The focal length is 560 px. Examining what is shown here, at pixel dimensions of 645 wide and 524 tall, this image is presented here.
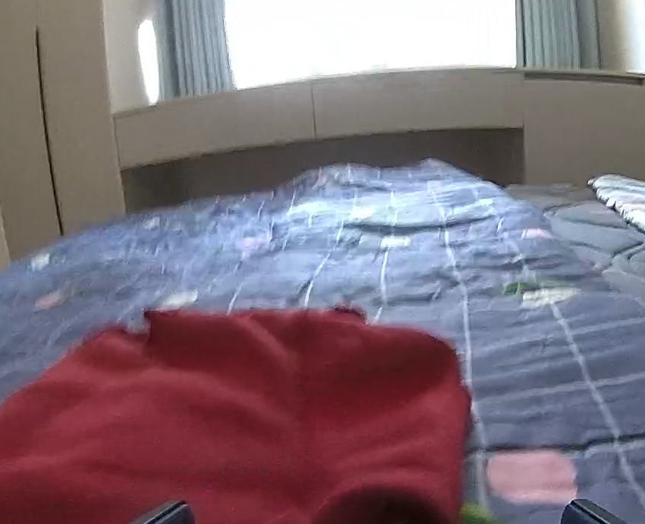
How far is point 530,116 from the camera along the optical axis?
174.4 cm

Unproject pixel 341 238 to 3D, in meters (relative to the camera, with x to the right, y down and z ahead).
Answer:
(0.023, -0.030, 0.719)

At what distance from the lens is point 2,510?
169 millimetres

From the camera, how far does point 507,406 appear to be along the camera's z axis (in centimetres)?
28.0

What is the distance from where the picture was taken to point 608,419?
25.1cm

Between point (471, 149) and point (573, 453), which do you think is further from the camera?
point (471, 149)

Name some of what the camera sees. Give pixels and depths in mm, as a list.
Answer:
- garment [235,421]: 230 mm

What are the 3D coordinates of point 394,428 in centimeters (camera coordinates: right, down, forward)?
(2.8, 6.5, 21.3)

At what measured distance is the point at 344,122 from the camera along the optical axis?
181.1cm

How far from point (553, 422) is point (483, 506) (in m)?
0.08

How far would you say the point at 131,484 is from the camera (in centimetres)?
18.5

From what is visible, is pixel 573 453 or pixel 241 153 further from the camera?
pixel 241 153

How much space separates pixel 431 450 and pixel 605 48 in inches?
92.76

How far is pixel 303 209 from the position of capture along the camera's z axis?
3.393 ft

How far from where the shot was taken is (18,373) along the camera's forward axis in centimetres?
44.0

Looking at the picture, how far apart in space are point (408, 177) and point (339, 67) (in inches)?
47.13

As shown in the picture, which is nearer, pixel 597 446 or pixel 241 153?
pixel 597 446

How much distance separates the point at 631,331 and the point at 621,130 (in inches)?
66.02
